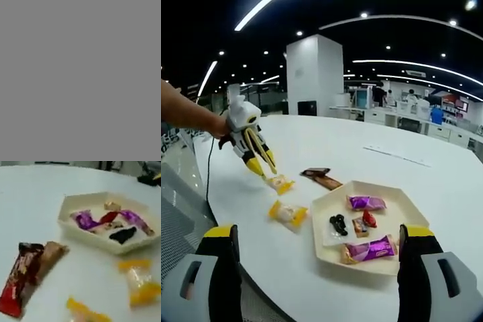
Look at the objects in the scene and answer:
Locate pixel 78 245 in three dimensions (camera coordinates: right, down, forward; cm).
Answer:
(-0.4, 0.7, 28.0)

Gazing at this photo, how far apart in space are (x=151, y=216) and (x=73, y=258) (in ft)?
0.694

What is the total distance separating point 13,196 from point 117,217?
1.005 feet

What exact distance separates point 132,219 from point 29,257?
0.739 feet

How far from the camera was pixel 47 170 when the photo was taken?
74.2 centimetres

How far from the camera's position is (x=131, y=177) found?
76.4 centimetres

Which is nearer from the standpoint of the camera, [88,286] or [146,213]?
[88,286]

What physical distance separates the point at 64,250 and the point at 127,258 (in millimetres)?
101

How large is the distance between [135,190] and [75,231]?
413mm

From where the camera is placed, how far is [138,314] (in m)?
0.180

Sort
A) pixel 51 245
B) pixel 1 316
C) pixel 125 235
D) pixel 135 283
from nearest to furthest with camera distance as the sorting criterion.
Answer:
pixel 1 316 < pixel 135 283 < pixel 51 245 < pixel 125 235

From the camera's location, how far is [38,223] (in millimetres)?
334

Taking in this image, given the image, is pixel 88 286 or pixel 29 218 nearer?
pixel 88 286

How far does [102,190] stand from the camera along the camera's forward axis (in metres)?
0.531

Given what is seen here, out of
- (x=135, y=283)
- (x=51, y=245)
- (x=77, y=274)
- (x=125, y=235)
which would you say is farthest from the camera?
(x=125, y=235)

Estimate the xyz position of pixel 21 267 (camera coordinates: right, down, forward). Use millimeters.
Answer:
(-74, 31, 199)

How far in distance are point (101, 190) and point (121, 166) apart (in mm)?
1819

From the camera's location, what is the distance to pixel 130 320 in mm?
174

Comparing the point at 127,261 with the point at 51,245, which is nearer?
the point at 127,261

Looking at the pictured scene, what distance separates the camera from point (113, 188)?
561 mm

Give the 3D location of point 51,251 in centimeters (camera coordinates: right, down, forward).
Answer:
(-4.2, 1.5, 24.6)

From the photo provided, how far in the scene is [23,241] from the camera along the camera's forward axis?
0.284 m

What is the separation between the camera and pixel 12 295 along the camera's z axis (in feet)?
0.581
